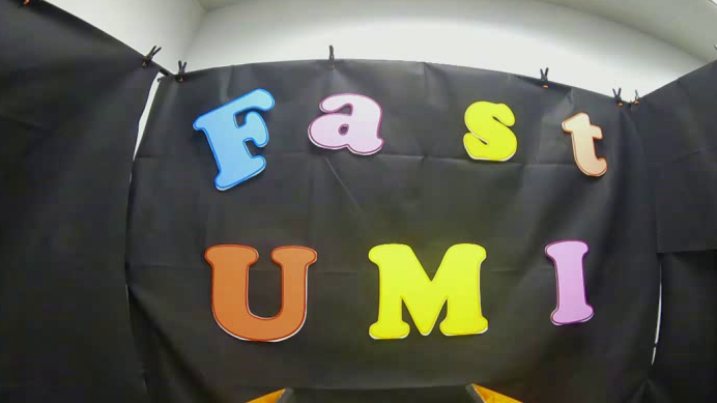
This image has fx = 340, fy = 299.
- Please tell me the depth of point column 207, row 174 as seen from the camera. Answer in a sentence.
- The depth of point column 207, row 174 is 91.8 centimetres.
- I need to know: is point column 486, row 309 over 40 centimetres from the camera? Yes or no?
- Yes
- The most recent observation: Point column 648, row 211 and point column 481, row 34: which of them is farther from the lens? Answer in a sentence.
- Of point column 648, row 211 and point column 481, row 34, the one sitting further away is point column 481, row 34.
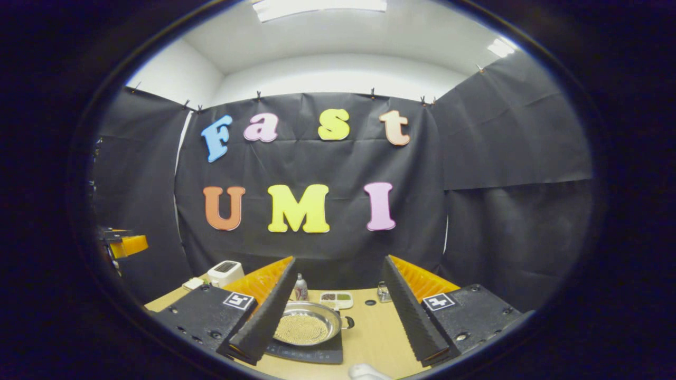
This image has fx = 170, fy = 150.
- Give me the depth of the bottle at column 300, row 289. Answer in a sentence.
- From the lens, the bottle at column 300, row 289 is about 64.6 centimetres away.
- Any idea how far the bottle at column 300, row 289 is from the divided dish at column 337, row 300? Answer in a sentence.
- In the real scene, the bottle at column 300, row 289 and the divided dish at column 337, row 300 are separated by 19.2 centimetres, point to point.
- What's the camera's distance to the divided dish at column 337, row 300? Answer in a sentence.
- Seen from the camera, the divided dish at column 337, row 300 lies at a depth of 67.8 centimetres.
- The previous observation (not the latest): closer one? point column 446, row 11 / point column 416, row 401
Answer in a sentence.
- Looking at point column 446, row 11 and point column 416, row 401, what sits nearer the lens is point column 416, row 401.
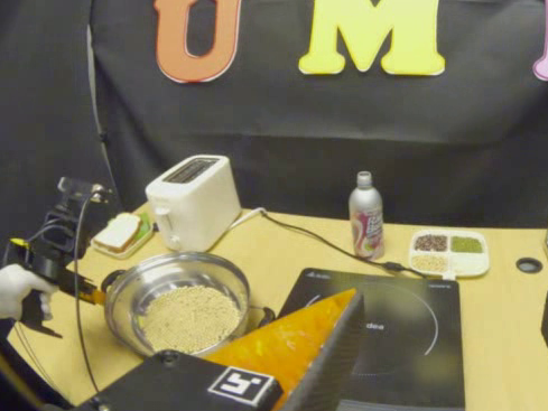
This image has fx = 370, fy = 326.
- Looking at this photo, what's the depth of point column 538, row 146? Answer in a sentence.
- The image puts point column 538, row 146 at a depth of 63.4 centimetres.
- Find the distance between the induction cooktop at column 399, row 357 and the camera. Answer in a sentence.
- The z-distance from the camera to the induction cooktop at column 399, row 357 is 42.2 centimetres.
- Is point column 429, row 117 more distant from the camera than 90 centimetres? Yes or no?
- No
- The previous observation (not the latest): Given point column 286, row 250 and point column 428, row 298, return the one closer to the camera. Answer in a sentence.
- Between point column 286, row 250 and point column 428, row 298, the one closer to the camera is point column 428, row 298.
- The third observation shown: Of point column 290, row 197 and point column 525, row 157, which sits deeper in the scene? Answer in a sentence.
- Looking at point column 290, row 197 and point column 525, row 157, the one further back is point column 290, row 197.
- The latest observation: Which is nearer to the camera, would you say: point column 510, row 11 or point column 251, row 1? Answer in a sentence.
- The nearer to the camera, of point column 510, row 11 and point column 251, row 1, is point column 510, row 11.
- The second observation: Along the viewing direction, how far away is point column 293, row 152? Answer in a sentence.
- From the lens, point column 293, row 152 is about 93.5 centimetres away.
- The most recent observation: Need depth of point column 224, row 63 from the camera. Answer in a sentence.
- Judging by eye, point column 224, row 63 is 88.2 centimetres from the camera.
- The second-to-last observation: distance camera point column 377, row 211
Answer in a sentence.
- The z-distance from the camera to point column 377, row 211 is 88.9 centimetres.
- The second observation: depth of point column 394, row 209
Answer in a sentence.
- The depth of point column 394, row 209 is 89.4 centimetres.
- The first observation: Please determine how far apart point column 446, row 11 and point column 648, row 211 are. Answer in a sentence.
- In the real scene, point column 446, row 11 and point column 648, row 211 are separated by 126.5 centimetres, point to point.
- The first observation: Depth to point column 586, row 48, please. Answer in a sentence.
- The image puts point column 586, row 48 at a depth of 113.6 centimetres.
